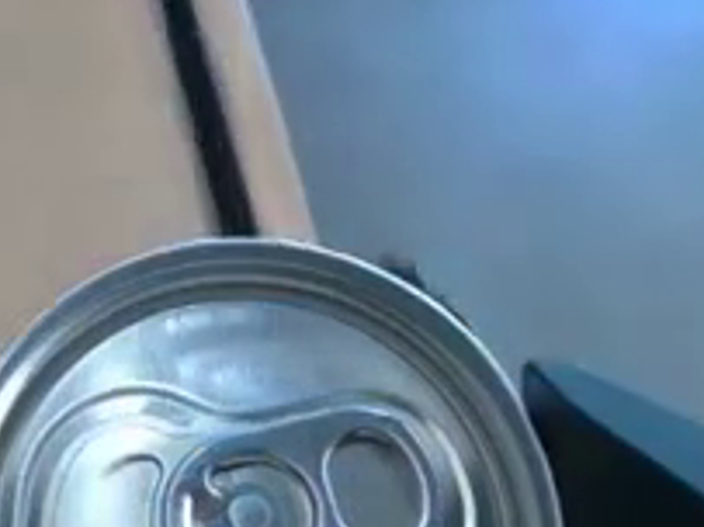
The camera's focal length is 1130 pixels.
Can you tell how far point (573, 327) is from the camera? Estimated at 148.7 cm.
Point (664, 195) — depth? About 163.1 cm from the camera.
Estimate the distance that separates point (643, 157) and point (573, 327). Roughly 31.0 cm.
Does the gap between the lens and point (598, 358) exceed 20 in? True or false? true
